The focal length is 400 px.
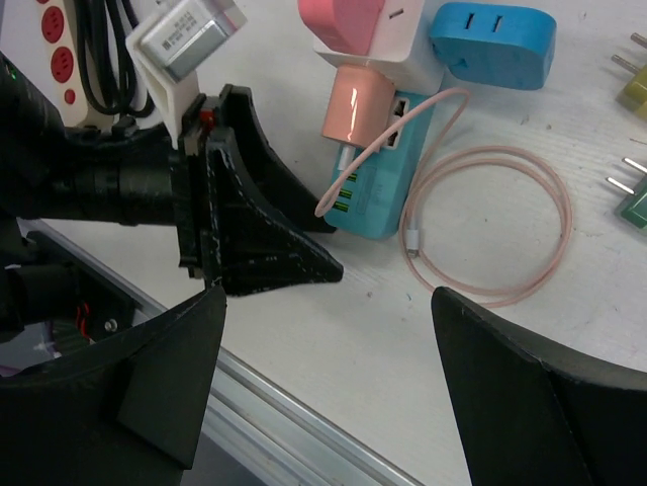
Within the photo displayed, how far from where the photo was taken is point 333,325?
32.4 centimetres

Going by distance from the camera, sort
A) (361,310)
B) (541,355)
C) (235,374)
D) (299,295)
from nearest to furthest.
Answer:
(541,355)
(361,310)
(299,295)
(235,374)

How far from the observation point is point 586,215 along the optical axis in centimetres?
24.2

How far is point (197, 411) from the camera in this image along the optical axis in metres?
0.120

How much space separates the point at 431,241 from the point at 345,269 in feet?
0.234

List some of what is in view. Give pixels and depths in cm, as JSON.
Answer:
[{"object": "pink adapter", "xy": [349, 20], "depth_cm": 17.3}, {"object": "blue adapter", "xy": [492, 46], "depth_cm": 17.9}]

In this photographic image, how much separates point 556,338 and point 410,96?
0.181m

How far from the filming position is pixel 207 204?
222 mm

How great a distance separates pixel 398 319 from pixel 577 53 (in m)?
0.207

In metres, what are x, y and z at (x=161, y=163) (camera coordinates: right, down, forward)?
(-0.096, -0.048, 0.223)

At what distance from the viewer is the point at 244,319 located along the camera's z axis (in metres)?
0.365

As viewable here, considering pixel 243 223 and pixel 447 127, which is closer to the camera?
pixel 243 223

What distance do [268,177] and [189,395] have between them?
0.196 meters

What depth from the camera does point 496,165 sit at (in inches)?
10.33

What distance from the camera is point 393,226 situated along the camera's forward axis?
279 millimetres

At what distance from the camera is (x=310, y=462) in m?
0.341

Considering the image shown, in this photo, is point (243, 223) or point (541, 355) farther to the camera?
point (243, 223)

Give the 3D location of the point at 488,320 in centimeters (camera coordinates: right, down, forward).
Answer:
(4.2, 1.9, 10.7)
